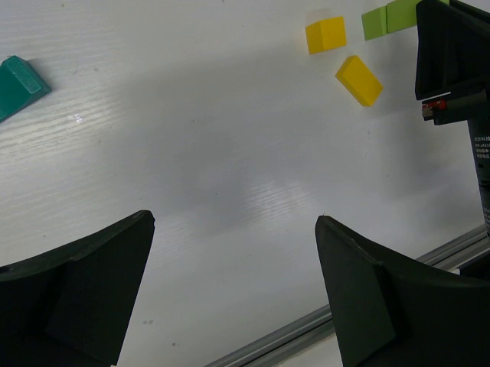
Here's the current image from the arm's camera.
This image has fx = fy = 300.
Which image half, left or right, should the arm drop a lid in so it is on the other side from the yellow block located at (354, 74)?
left
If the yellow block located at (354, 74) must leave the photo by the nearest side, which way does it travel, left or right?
right
